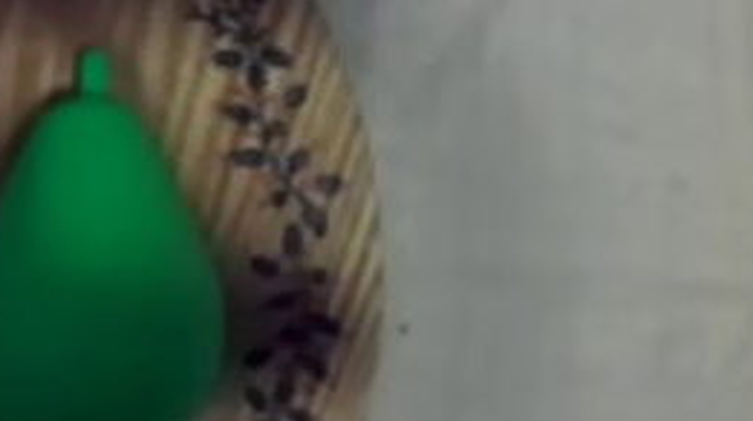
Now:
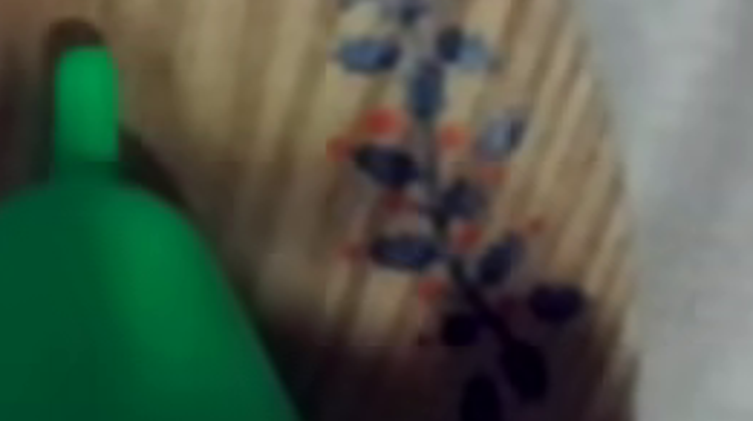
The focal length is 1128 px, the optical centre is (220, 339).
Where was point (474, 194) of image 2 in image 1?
[282, 126]
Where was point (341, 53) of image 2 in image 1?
[215, 57]
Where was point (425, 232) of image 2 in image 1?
[258, 146]
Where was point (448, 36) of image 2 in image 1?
[267, 49]
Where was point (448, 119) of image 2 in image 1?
[268, 90]
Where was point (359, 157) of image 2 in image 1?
[224, 109]
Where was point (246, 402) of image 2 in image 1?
[162, 177]
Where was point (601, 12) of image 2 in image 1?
[355, 44]
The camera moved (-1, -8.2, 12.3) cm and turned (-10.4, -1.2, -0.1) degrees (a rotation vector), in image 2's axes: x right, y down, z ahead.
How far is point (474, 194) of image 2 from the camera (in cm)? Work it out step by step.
In image 1: (282, 126)
Lens distortion: small
Corrected for the turn = (282, 126) rotated by (10.4, 1.2, 0.1) degrees = (310, -96)
Parallax in y = -96 - 194 = -290 px
Pixels from centre = -96 - 339 = -435 px
Depth = (focal length * move down - pixels from centre * move ahead) / parallax = (1128 * (-8.2) - (-435) * 12.3) / (-290) = (-9249.6 - (-5350.5)) / (-290) = -3899.1 / (-290) = 13.4 cm
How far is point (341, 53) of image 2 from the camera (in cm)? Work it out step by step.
In image 1: (215, 57)
Lens distortion: too large to triangulate
Estimated depth: about 12.6 cm
